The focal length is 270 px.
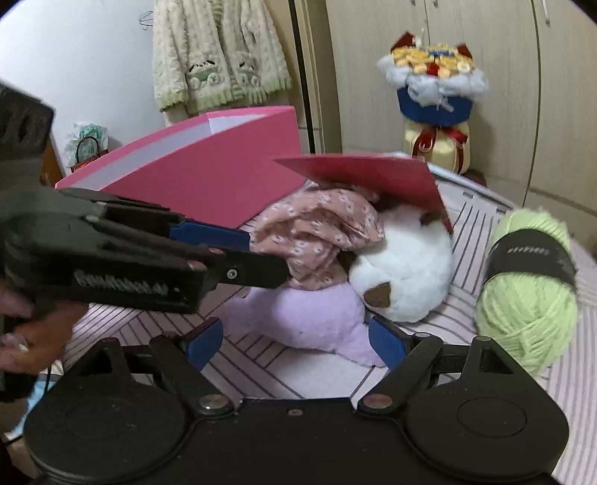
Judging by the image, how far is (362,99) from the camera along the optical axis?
2.750 feet

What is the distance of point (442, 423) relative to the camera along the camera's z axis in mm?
43

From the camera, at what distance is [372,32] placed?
65.3cm

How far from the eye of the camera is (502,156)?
63.8cm

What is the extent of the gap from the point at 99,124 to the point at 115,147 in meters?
0.174

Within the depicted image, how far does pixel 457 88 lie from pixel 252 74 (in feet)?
2.682

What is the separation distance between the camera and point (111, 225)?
0.101 m

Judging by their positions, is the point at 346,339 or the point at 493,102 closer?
the point at 346,339

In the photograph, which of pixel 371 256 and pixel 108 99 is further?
pixel 108 99

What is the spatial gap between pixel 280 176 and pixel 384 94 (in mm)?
699

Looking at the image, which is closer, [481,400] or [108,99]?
[481,400]

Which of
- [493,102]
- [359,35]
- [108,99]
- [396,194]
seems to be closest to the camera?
[396,194]

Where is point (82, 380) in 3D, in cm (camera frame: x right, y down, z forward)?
(-5.6, 3.2, 5.3)

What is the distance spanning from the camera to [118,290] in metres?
0.083

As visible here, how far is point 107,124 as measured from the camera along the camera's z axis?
1122 mm

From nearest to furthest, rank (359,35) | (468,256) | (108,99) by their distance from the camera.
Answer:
(468,256)
(359,35)
(108,99)

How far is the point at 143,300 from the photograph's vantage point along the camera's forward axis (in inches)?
3.51

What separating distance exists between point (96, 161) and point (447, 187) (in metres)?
0.501

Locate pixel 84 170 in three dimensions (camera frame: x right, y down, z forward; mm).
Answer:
(-298, -126, 298)

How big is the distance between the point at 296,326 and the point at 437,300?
0.090 metres

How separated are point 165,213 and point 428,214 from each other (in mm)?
169

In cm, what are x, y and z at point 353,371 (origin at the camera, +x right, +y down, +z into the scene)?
(3.7, 7.0, 16.0)

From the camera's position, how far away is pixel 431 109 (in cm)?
51.8
